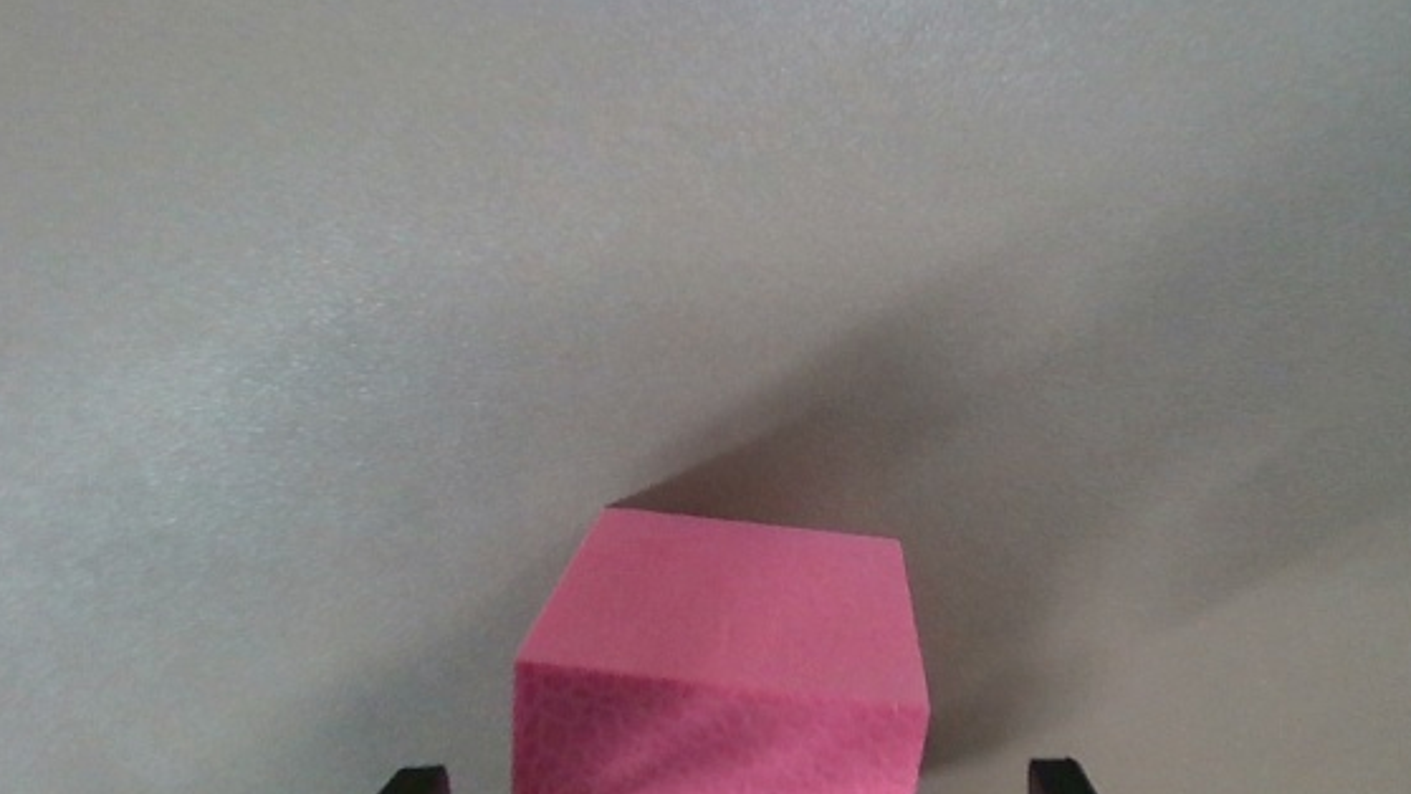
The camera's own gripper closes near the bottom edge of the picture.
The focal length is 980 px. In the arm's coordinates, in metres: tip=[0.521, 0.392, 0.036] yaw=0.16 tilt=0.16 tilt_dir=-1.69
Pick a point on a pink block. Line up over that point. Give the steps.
Pink block: pixel (726, 711)
Going straight down, the gripper lands at: (743, 774)
Offset right in the image ≈ 0.000 m
Offset up in the image ≈ 0.025 m
Image right, in the arm's axes = (cos(yaw), sin(yaw)) = (cos(0.16), sin(0.16)) = (0.987, 0.159)
Image up, in the arm's axes = (-sin(yaw), cos(yaw)) = (-0.159, 0.987)
Move = offset right · image right + offset up · image up = 0.000 · (0.987, 0.159) + 0.025 · (-0.159, 0.987) = (-0.004, 0.025) m
Target = tip + move = (0.521, 0.392) + (-0.004, 0.025) = (0.517, 0.417) m
Distance to move = √((-0.004)² + 0.025²) = 0.025 m
Lined up before moving (within 0.02 m)? 0.025 ≥ 0.02, so no
